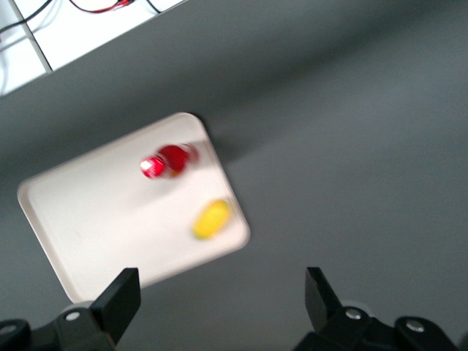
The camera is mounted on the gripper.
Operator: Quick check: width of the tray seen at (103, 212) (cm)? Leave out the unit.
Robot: 37.6
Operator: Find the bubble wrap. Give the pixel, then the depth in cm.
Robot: not found
